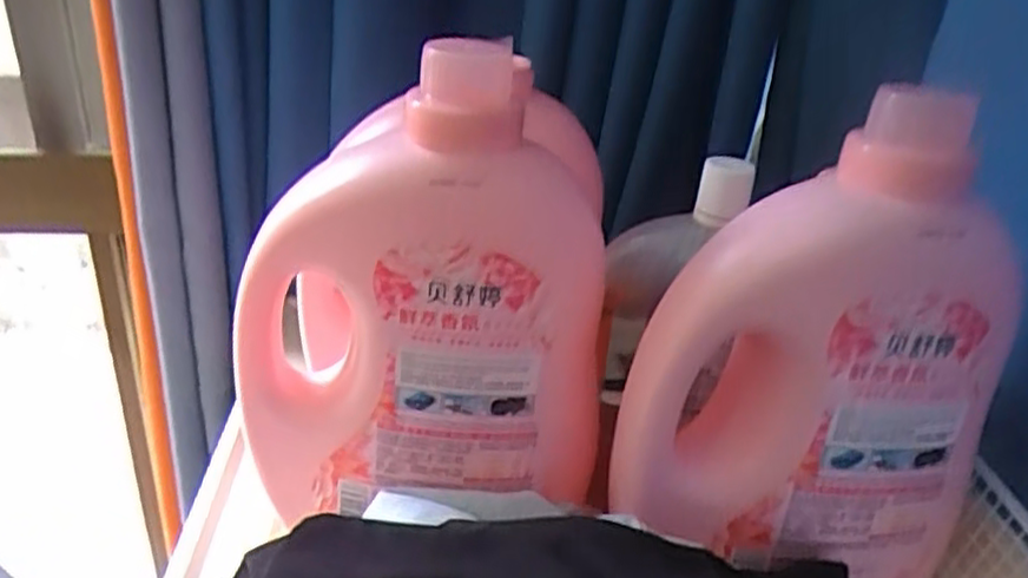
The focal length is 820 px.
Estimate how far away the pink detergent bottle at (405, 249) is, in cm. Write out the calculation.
Endpoints: (432, 39), (432, 486)
Real size: about 27.7 cm
Size in the image = 486 - 39 = 447 px
Depth = focal length * real size / size in the image = 820 * 27.7 / 447 = 50.8 cm
